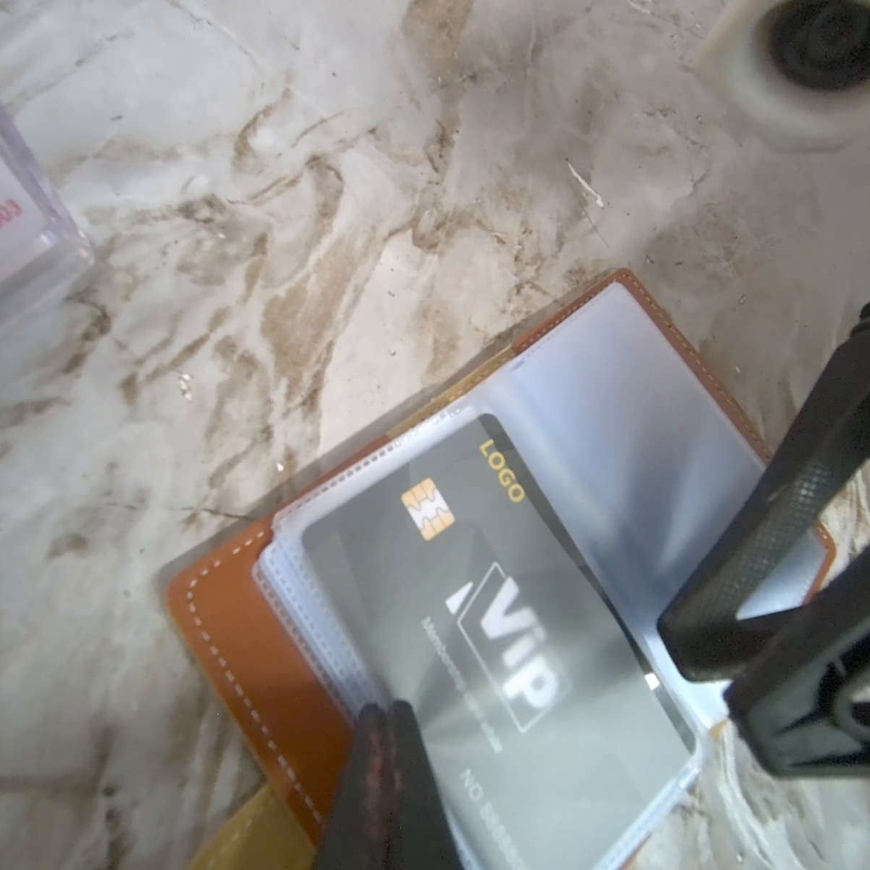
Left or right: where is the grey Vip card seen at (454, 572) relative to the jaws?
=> Right
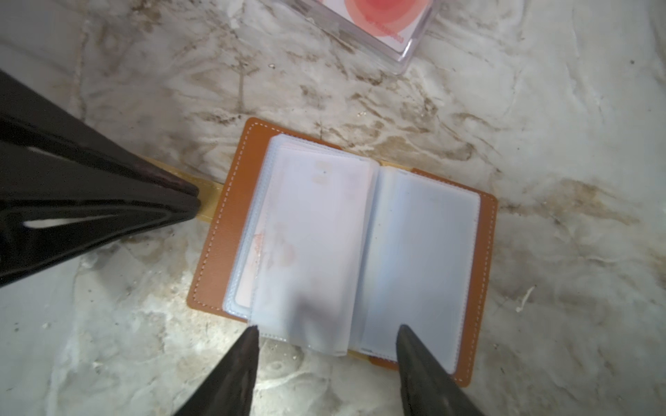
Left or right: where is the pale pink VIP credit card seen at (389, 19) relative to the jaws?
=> Right
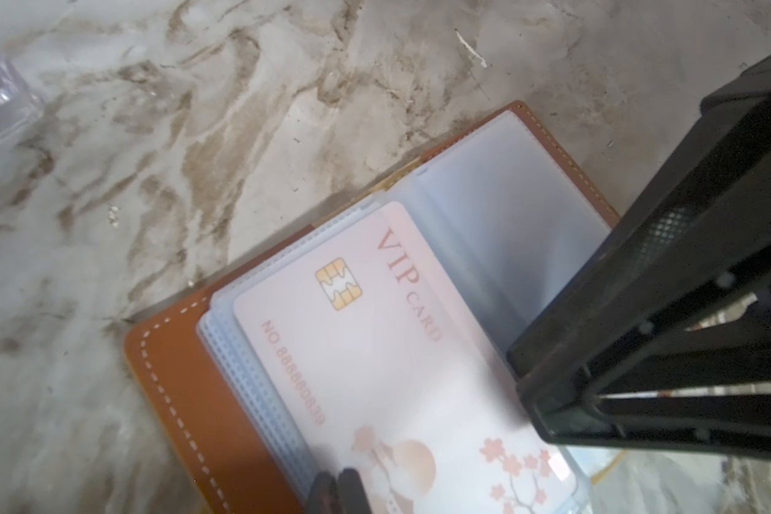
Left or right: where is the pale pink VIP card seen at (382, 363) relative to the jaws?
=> Right
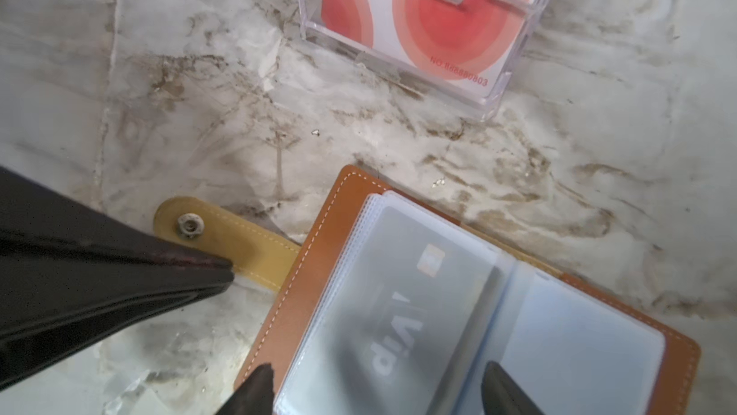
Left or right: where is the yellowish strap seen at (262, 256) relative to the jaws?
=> Left
